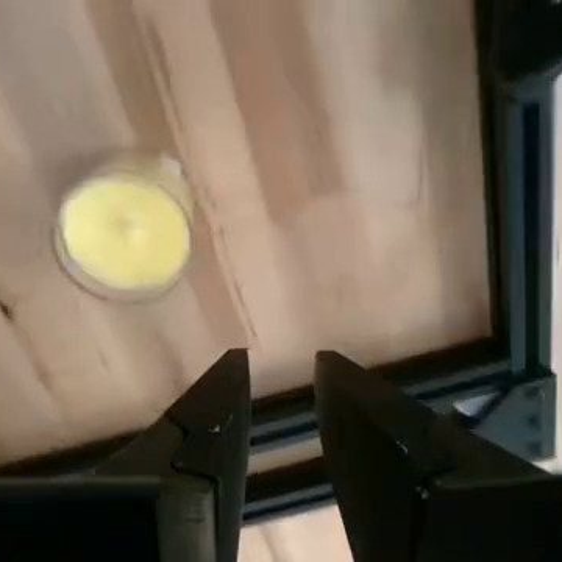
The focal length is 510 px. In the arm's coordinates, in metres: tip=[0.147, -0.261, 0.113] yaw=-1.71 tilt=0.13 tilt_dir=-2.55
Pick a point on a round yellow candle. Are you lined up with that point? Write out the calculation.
Round yellow candle: pixel (124, 219)
Where the gripper would land: (242, 202)
Offset right in the picture: about -0.048 m
Offset up in the picture: about 0.003 m
Picture right, in the arm's axes = (cos(yaw), sin(yaw)) = (cos(-1.71), sin(-1.71)) = (-0.139, -0.990)
Picture up, in the arm's axes = (-sin(yaw), cos(yaw)) = (0.990, -0.139)
Move = offset right * picture right + offset up * picture up = -0.048 * (-0.139, -0.990) + 0.003 * (0.990, -0.139) = (0.010, 0.047) m
Target = tip + move = (0.147, -0.261) + (0.010, 0.047) = (0.157, -0.214) m
Distance to move = sqrt(0.010^2 + 0.047^2) = 0.048 m
Lined up (within 0.02 m)? 0.048 >= 0.02, so no
